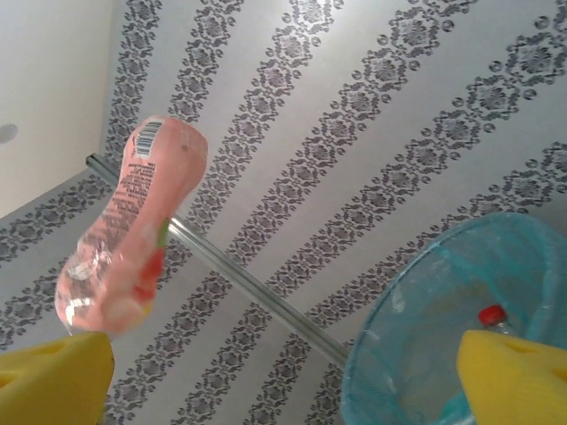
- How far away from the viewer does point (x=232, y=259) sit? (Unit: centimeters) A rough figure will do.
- 94 cm
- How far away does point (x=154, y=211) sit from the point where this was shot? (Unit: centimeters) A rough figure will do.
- 26 cm
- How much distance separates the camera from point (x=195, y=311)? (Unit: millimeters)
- 853 mm
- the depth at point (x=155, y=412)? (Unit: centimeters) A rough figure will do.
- 70 cm
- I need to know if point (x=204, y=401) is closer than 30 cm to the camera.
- no
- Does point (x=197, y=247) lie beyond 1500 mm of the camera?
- no
